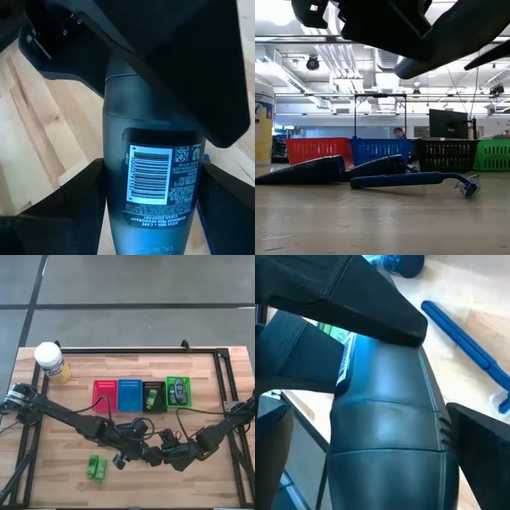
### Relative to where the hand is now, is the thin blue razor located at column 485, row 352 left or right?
Right, as far as I can tell.

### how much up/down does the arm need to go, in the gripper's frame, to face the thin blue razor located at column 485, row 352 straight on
6 millimetres up relative to the gripper axis.

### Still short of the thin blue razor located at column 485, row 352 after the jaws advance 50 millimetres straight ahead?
Yes

